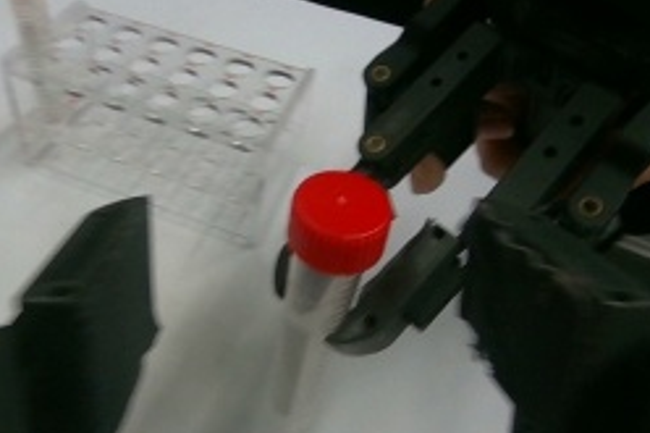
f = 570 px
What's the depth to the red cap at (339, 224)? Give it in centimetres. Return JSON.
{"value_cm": 11.3}
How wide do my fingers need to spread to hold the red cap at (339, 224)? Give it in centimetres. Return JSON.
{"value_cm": 2.0}
